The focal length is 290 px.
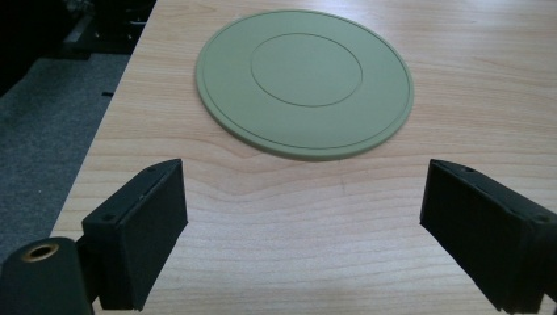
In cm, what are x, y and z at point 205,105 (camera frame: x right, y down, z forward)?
(-4.8, -3.4, 18.7)

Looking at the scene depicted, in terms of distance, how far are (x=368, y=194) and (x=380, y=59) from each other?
12.0cm

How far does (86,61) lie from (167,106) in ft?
3.981

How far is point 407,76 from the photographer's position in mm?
214

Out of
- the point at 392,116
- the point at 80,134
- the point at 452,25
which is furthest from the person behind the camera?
the point at 80,134

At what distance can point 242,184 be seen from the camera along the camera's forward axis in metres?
0.159

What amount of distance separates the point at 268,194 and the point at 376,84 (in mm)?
117

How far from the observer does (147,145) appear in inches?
6.69

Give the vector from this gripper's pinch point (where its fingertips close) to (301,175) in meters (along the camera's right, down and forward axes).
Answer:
(0.004, 0.003, 0.051)

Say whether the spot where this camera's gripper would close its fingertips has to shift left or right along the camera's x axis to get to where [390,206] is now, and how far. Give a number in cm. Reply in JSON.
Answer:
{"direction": "right", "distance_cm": 5.2}

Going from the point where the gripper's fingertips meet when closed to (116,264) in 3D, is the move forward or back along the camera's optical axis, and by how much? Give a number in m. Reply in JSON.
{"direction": "back", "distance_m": 0.052}

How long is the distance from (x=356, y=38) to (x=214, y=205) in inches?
7.08

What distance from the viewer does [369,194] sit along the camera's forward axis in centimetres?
16.0

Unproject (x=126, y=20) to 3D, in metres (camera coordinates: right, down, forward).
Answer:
(-0.663, -0.601, 1.236)

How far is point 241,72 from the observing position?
204 millimetres

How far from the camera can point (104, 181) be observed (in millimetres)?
155

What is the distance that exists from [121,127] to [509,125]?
25.9cm

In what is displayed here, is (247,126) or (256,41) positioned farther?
(256,41)

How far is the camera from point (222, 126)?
17.8 cm

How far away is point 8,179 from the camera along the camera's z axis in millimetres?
830

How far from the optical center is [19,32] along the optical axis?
0.982 metres

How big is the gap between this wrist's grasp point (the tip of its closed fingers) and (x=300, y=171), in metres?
0.053

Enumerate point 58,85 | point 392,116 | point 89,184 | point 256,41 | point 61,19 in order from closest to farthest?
point 89,184 < point 392,116 < point 256,41 < point 58,85 < point 61,19

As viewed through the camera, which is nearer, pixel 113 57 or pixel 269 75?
pixel 269 75

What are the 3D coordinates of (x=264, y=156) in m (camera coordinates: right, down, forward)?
(-0.008, -0.001, 0.170)

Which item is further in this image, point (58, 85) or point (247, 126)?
point (58, 85)

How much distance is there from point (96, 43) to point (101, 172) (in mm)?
1289
